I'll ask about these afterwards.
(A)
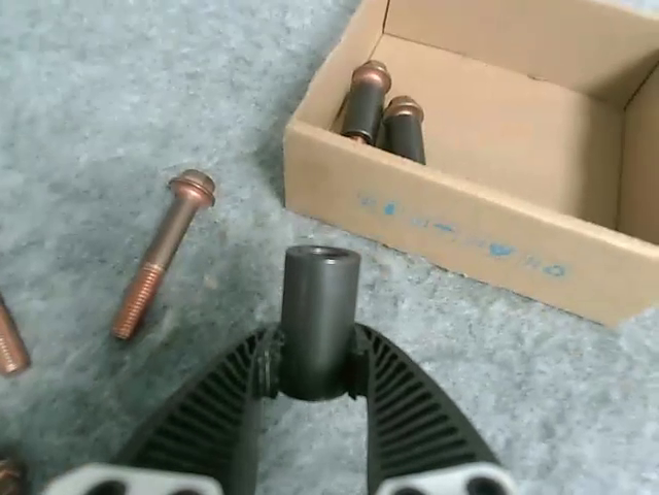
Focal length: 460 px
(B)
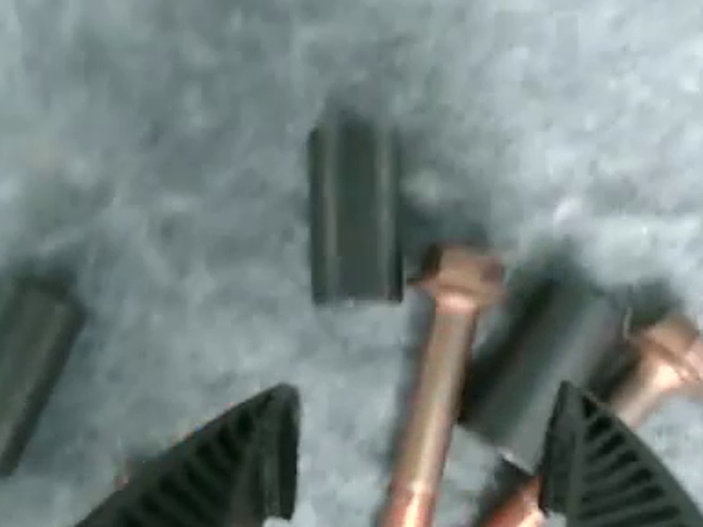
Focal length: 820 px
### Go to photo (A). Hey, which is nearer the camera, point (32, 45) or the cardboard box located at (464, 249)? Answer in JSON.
{"estimate": "cardboard box located at (464, 249)"}

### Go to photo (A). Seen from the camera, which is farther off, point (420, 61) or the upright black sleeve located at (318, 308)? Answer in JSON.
{"estimate": "point (420, 61)"}

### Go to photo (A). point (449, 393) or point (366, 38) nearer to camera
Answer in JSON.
{"estimate": "point (449, 393)"}

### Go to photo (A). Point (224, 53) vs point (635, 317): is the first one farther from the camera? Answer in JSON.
{"estimate": true}

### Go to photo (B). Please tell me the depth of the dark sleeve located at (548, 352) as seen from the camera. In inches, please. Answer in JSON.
{"estimate_in": 6.1}

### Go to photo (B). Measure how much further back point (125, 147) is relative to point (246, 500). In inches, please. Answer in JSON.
{"estimate_in": 2.2}

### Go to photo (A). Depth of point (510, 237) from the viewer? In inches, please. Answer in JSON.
{"estimate_in": 6.7}

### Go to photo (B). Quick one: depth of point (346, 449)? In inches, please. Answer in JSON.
{"estimate_in": 6.4}

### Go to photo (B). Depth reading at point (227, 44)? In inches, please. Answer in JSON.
{"estimate_in": 6.6}

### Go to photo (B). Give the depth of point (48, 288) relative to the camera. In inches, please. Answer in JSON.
{"estimate_in": 6.4}

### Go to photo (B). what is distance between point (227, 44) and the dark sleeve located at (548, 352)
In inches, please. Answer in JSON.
{"estimate_in": 3.5}

